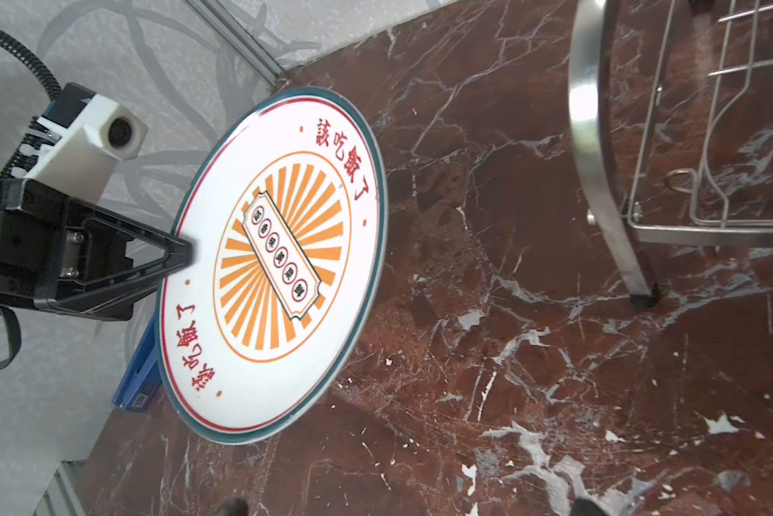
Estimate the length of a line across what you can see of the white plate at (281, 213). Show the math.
Physical size ≈ 17.5 cm
Edge pixels: (235, 443), (311, 87)
Size in the image = sqrt((311 - 235)^2 + (443 - 87)^2) = 364 px
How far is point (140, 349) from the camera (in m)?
0.56
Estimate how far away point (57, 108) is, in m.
0.28
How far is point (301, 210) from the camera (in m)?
0.22
